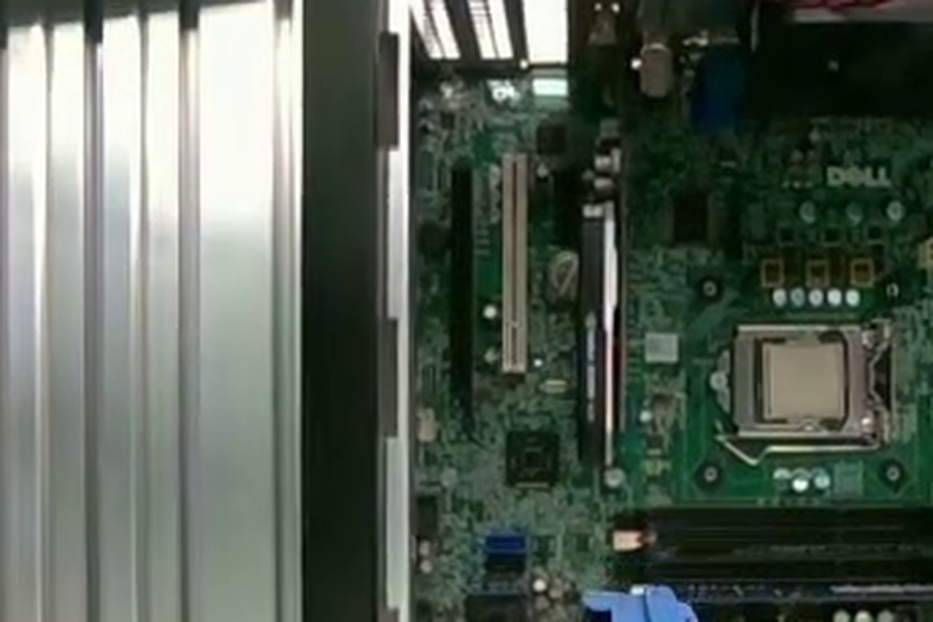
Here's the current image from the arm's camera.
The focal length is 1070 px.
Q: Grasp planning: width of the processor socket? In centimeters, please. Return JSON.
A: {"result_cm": 6.4}
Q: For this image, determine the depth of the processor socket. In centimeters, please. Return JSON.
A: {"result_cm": 43.0}
